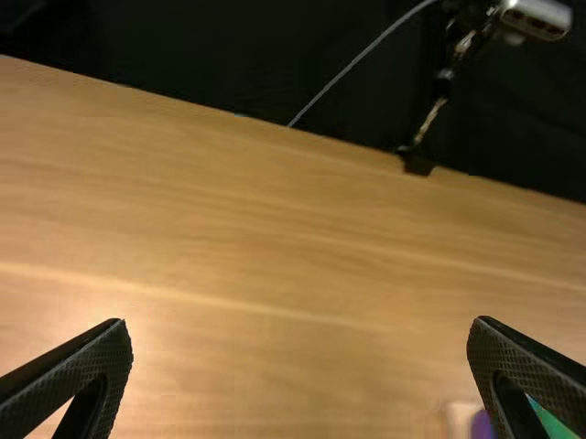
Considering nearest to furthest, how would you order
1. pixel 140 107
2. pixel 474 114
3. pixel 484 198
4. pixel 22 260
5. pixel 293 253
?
pixel 22 260 → pixel 293 253 → pixel 140 107 → pixel 484 198 → pixel 474 114

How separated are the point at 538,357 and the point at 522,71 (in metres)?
0.758

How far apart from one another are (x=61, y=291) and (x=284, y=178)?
291mm

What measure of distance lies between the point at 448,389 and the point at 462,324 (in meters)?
0.087

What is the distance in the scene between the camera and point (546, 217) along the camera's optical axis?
629 millimetres

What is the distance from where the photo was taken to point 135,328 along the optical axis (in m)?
0.293

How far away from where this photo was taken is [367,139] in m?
0.677

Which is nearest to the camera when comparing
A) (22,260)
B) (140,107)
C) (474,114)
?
(22,260)

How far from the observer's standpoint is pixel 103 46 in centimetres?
56.2

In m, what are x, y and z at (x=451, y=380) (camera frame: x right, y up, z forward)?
(0.149, -0.156, 0.340)

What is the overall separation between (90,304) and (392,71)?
0.569 m

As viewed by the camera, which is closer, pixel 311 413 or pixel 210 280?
pixel 311 413

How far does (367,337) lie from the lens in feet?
1.144

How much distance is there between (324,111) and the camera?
64.5cm

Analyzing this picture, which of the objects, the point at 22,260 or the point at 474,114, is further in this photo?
the point at 474,114

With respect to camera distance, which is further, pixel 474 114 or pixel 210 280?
pixel 474 114

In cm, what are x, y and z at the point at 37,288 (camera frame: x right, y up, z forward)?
(-21.3, -5.9, 29.3)

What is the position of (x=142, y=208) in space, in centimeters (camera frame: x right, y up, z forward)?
(-16.6, 1.0, 38.7)

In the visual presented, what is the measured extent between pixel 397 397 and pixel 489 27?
17.52 inches

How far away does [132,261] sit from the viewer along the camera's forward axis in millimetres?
337

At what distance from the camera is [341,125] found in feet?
2.168

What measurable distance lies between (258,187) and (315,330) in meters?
0.206

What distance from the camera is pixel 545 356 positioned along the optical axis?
6.4cm
